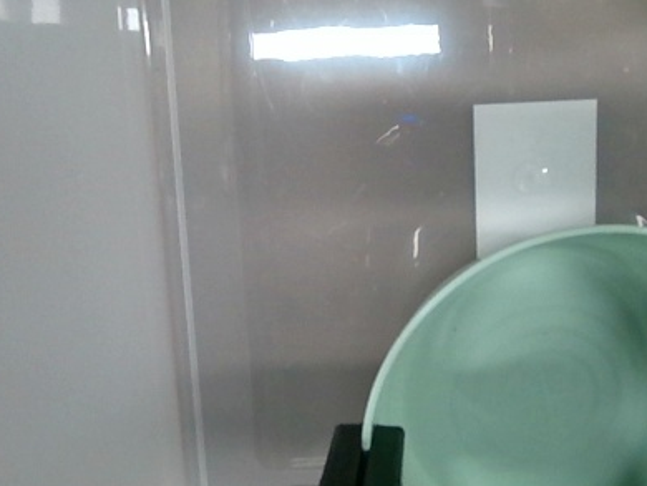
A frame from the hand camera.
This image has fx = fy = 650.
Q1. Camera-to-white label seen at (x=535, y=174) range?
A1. Approximately 18.1 cm.

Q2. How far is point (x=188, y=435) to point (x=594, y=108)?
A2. Approximately 15.9 cm.

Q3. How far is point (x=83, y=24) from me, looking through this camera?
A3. Approximately 18.8 cm.

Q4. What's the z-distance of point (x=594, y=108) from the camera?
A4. Approximately 17.4 cm.

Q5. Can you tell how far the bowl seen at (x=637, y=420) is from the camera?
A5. Approximately 18.9 cm.

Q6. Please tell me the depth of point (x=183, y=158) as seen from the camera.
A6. Approximately 19.3 cm.

